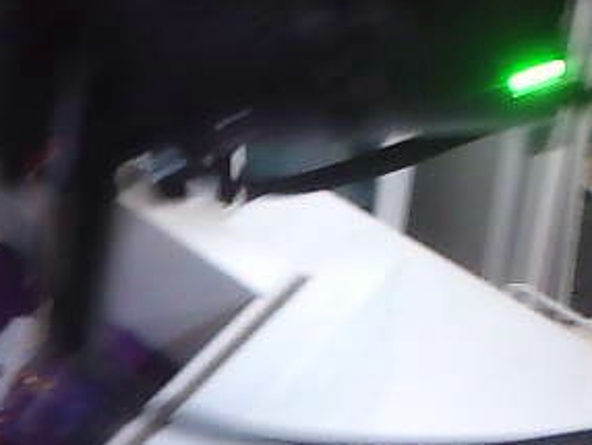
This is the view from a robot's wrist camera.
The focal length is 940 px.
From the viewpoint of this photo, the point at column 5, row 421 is 384 mm away.
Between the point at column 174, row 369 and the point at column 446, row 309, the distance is 324 mm.
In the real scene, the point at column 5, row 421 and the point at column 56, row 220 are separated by 210 mm, point to point.
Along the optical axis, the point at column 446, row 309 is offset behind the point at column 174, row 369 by 283 mm.
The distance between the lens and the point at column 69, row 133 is 204 mm.
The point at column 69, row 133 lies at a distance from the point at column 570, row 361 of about 526 mm.
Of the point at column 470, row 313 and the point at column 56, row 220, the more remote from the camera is the point at column 470, row 313.
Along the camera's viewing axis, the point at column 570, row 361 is 663 mm out.
